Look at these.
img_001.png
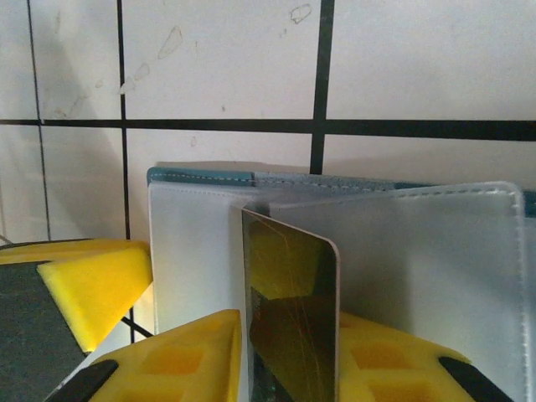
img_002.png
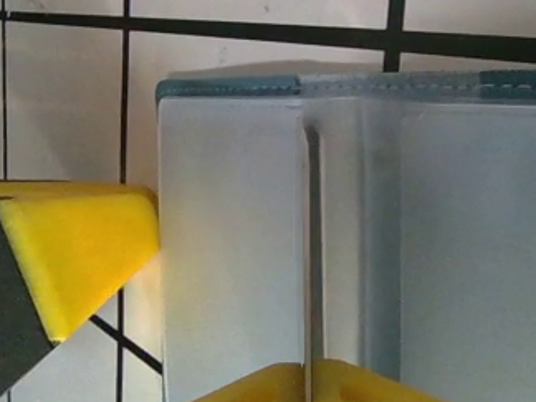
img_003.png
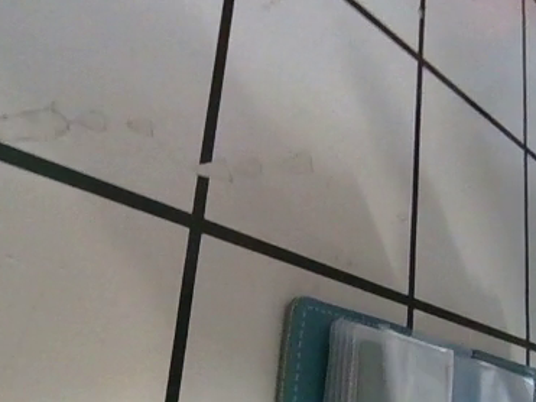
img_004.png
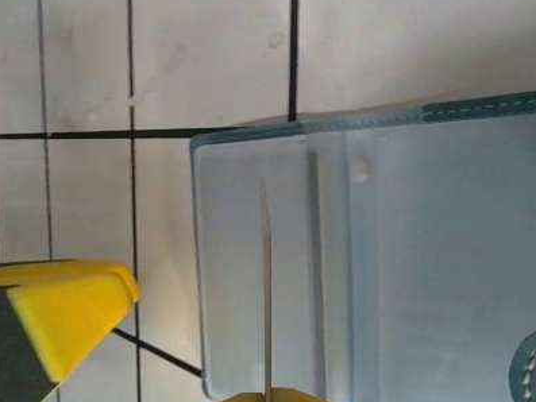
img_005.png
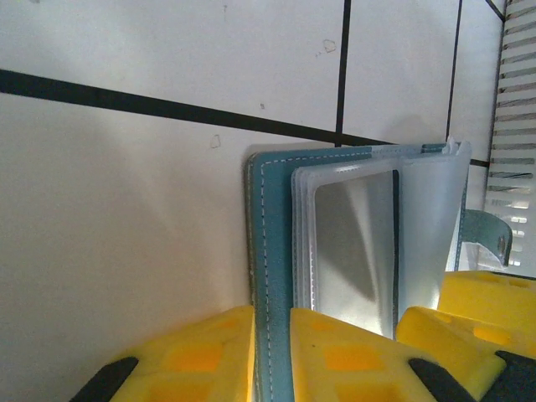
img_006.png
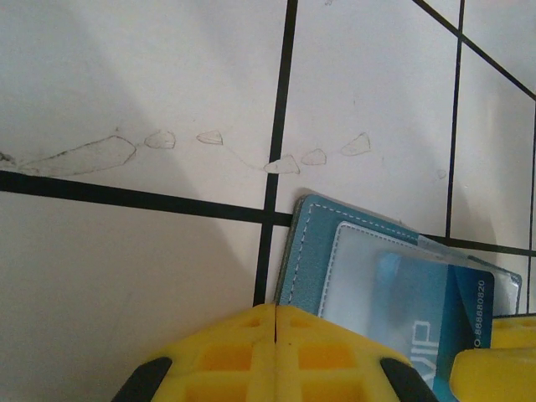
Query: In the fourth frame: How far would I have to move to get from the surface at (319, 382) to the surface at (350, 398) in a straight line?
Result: Roughly 0.011 metres.
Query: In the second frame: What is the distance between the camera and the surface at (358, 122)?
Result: Looks like 0.122 metres.
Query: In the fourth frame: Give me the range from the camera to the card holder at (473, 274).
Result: 0.126 metres from the camera.
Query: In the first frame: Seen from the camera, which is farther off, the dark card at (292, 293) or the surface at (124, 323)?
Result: That's the surface at (124, 323).
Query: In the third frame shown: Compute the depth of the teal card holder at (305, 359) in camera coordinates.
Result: Estimated at 0.158 metres.
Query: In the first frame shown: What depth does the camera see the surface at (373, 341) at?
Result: 0.070 metres or so.
